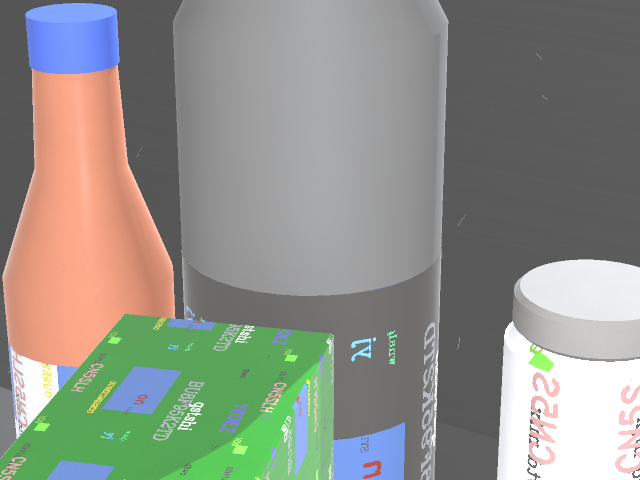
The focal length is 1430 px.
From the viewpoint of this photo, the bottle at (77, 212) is 48.1 cm away.
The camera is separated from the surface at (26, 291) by 48.7 cm.
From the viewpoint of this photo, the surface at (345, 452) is 46.9 cm away.
